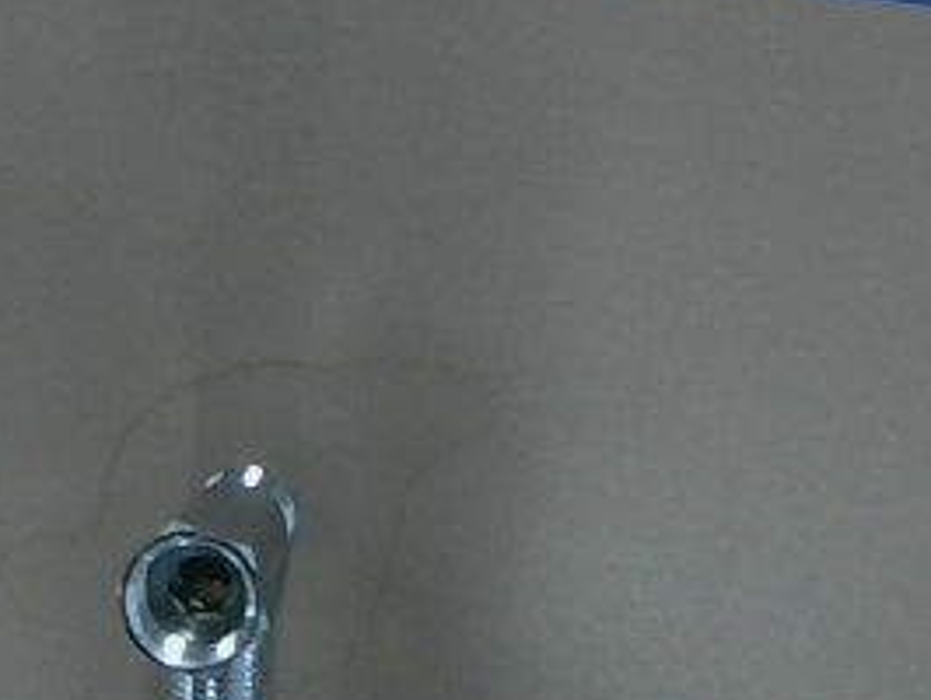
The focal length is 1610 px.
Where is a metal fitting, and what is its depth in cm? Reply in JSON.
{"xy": [197, 596], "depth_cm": 28.3}
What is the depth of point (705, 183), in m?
0.327
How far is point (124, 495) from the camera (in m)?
0.334
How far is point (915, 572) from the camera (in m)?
0.327
